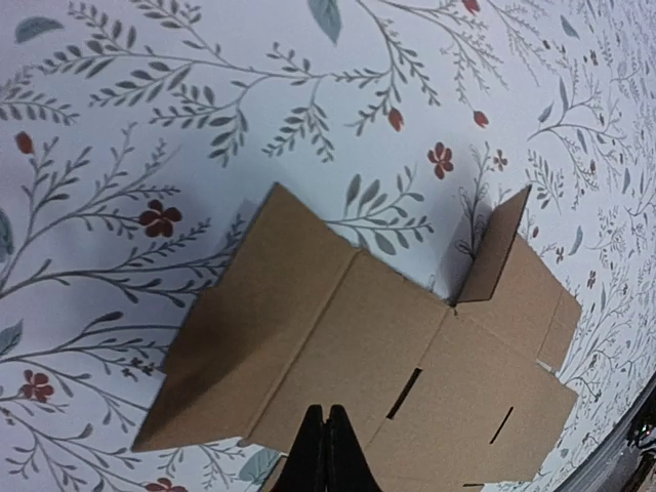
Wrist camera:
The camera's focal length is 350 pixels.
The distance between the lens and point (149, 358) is 11.9 centimeters.
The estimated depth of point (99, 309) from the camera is 11.1 centimeters.
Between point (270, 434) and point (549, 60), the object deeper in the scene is point (549, 60).
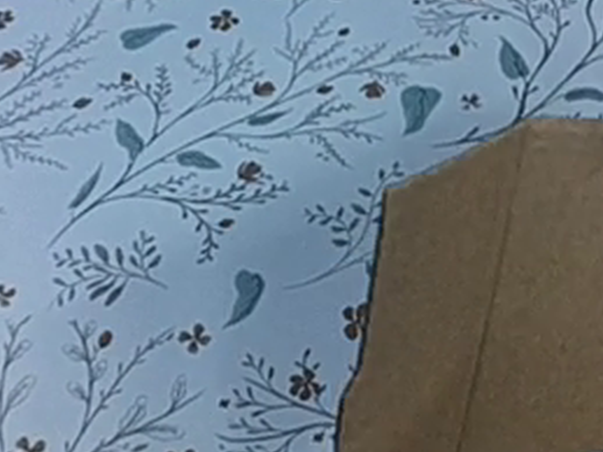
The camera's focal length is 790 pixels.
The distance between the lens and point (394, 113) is 38.7 centimeters.
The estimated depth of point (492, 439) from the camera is 20.0 centimeters.
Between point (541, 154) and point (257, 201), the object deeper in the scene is point (257, 201).
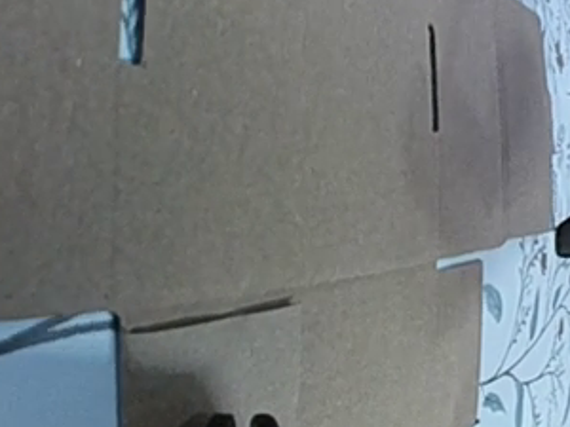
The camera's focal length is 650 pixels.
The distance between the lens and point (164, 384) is 9.6 centimeters.
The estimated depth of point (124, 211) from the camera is 8.9 centimeters.
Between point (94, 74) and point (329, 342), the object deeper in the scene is point (329, 342).
